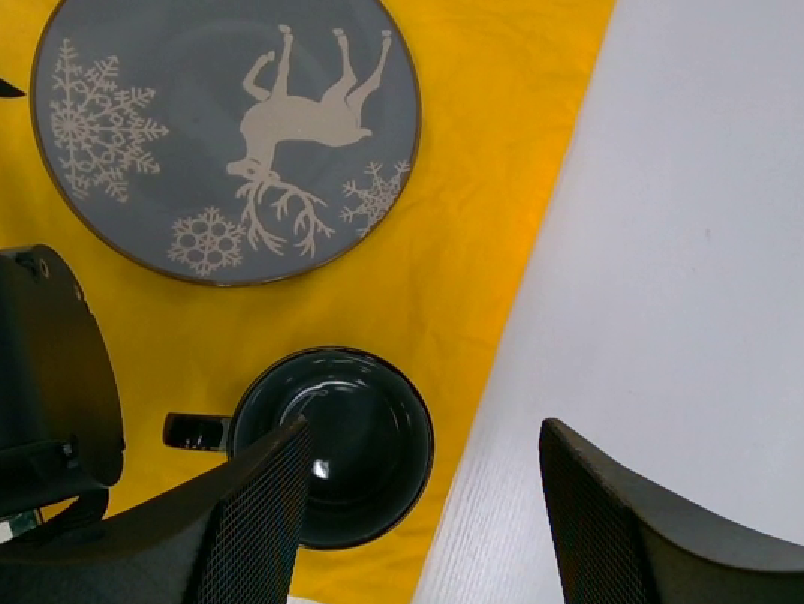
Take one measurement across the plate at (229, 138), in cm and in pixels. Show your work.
Actual span ≈ 20.7 cm
Opposite edges: (38, 142), (416, 142)
Apparent span = 416 − 38 = 378 px
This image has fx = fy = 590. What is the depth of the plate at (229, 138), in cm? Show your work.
Distance = focal length × actual span / apparent span = 590 × 20.7 / 378 = 32.3 cm
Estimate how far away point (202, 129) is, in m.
0.340
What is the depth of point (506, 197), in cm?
36.3
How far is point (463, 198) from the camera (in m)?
0.359
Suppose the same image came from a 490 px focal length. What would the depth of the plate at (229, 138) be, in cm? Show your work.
Distance = focal length × actual span / apparent span = 490 × 20.7 / 378 = 26.8 cm
